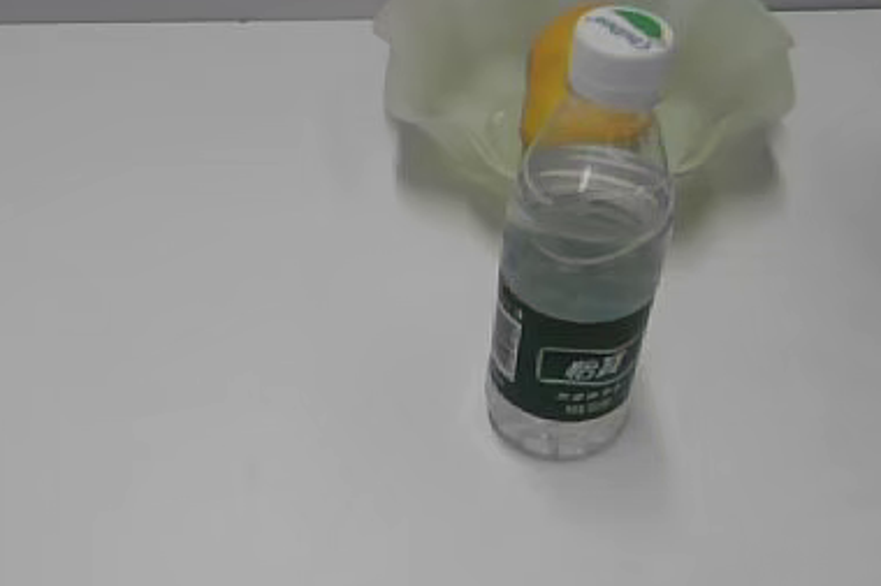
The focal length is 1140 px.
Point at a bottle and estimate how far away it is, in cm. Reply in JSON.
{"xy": [592, 207], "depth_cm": 36.6}
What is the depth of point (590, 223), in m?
0.370
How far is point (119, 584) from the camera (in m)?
0.408
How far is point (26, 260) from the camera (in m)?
0.527
